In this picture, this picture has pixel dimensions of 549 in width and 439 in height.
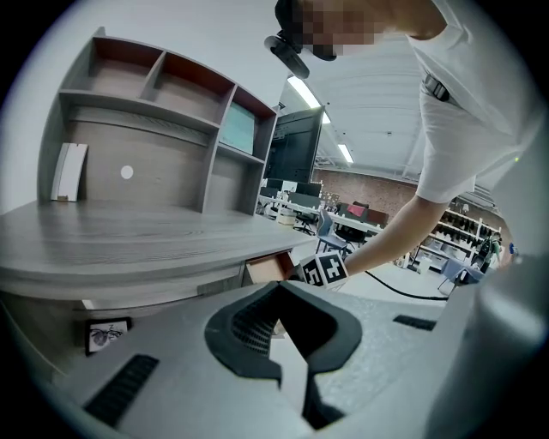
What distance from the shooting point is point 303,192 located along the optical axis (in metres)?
2.829

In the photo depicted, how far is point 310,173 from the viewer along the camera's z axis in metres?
0.971

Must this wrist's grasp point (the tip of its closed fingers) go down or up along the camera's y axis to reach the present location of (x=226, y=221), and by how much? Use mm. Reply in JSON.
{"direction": "up", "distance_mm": 43}

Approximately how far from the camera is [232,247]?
269 mm

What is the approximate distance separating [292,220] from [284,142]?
7.915 ft

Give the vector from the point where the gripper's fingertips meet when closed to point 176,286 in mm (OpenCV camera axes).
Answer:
(-194, 76, 84)

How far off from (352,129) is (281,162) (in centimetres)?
277.4

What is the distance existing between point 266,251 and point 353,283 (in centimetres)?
195.8

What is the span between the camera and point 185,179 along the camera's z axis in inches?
19.19

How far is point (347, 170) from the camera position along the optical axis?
4.274m

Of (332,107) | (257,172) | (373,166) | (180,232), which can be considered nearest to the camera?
(180,232)

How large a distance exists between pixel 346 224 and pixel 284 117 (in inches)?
75.01

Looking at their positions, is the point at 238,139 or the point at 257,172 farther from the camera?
the point at 257,172

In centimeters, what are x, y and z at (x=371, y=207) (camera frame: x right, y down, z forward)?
(334.2, -40.4, 390.3)

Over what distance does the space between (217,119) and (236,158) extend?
0.655 feet

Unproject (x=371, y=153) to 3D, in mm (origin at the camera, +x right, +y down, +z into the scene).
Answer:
(2949, -2001, 3156)

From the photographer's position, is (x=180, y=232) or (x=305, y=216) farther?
(x=305, y=216)

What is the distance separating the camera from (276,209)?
4.126 meters

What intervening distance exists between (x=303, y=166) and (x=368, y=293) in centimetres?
183.0

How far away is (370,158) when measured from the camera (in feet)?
11.437

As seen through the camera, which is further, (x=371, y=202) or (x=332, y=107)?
(x=371, y=202)

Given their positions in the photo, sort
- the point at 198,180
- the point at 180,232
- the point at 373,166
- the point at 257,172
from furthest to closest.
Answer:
the point at 373,166 → the point at 257,172 → the point at 198,180 → the point at 180,232

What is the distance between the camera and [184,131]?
405 millimetres

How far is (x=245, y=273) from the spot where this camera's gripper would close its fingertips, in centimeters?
24.1

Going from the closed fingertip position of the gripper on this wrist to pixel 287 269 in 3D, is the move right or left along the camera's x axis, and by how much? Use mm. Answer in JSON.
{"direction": "right", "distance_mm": 40}

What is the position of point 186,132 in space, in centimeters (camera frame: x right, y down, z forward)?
(-36.3, -35.6, 41.4)

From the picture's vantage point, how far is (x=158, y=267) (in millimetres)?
141
